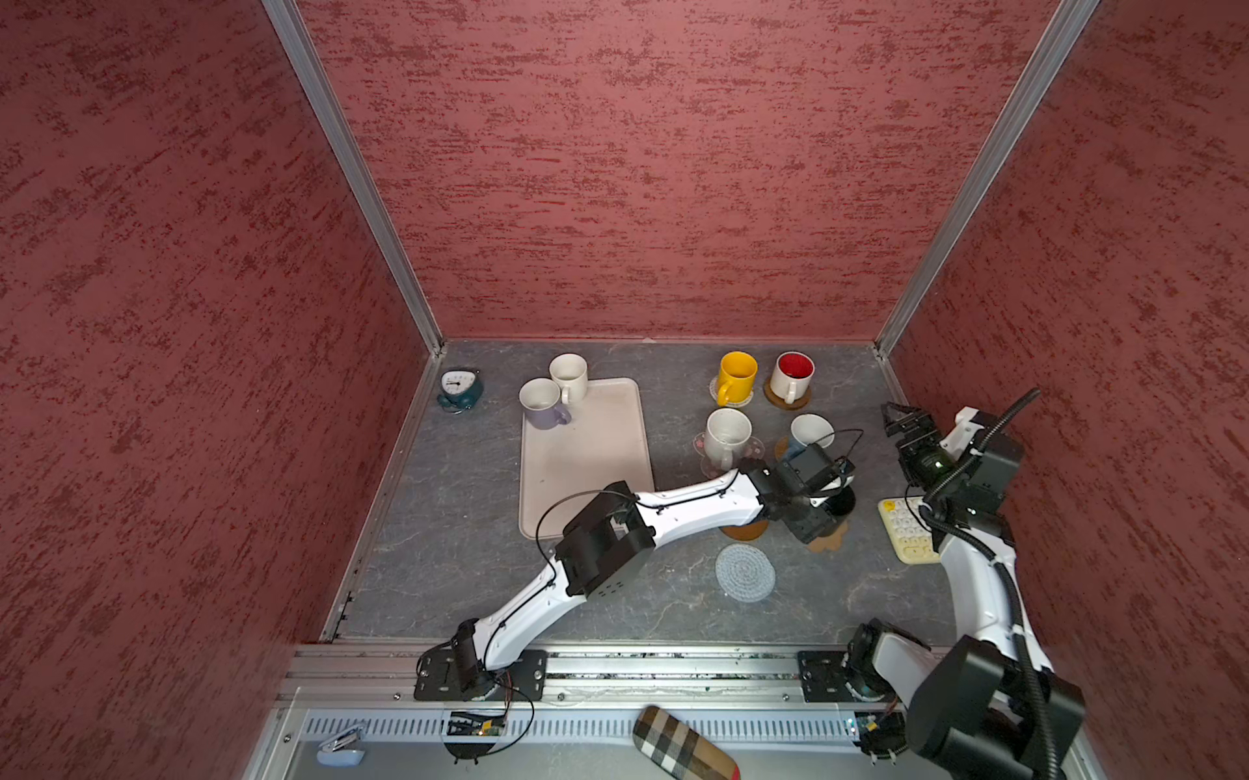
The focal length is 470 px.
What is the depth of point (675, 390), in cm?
114.5
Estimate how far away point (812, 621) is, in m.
0.82
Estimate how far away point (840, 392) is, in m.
1.14
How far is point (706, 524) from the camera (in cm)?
61.0
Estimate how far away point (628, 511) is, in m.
0.58
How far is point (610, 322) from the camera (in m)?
1.23
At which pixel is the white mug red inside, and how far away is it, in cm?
(793, 371), 109.1 cm
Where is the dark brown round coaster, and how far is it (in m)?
(767, 392), 1.125 m
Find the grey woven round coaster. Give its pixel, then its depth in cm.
(743, 573), 86.2 cm
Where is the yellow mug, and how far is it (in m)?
(738, 370), 1.090 m
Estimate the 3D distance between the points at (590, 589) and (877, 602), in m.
0.58
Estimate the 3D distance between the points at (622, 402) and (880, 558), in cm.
61.3
